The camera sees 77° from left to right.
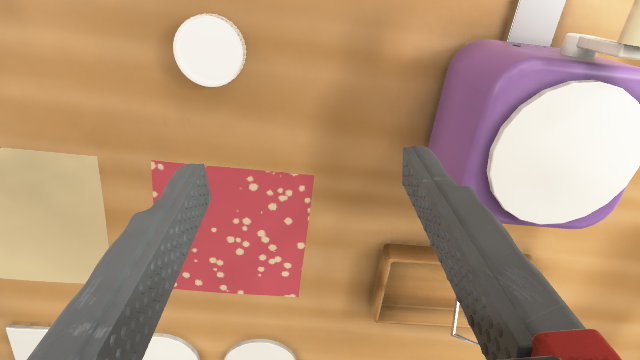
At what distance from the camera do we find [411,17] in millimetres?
340

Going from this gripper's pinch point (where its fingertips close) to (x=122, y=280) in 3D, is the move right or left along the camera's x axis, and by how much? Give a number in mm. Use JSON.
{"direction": "left", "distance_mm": 43}

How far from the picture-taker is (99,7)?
1.080ft

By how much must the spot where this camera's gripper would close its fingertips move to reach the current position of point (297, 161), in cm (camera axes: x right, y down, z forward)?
(-1.6, -1.5, 22.8)

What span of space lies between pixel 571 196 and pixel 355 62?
202 mm

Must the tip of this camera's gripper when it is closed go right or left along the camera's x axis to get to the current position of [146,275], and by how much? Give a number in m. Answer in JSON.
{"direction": "left", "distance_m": 0.039}

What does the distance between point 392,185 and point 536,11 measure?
0.643ft

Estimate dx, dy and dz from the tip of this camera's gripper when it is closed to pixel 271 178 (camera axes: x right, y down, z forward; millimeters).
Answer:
(-42, 1, 234)

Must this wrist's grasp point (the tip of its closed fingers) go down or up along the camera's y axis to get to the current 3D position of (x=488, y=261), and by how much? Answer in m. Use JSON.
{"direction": "down", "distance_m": 0.022}

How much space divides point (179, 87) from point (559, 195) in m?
0.324

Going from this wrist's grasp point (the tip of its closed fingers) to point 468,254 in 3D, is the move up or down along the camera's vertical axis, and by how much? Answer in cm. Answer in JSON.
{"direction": "down", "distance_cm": 2.1}

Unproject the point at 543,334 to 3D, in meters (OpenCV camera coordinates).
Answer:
(0.041, 0.029, 0.074)

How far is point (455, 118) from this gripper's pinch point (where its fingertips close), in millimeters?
201

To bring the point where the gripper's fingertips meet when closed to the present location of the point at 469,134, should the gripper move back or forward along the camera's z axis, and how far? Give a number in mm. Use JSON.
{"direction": "forward", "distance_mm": 129}

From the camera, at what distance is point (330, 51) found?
351mm

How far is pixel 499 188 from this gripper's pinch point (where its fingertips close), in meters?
0.186

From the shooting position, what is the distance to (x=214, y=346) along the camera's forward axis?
0.504 meters

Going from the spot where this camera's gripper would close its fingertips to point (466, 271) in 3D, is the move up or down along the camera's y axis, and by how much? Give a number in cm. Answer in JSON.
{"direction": "down", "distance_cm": 2.5}

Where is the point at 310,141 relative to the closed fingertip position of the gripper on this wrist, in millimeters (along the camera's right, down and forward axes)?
(-3, -34, 219)

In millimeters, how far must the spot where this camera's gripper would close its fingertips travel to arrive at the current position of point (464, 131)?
184
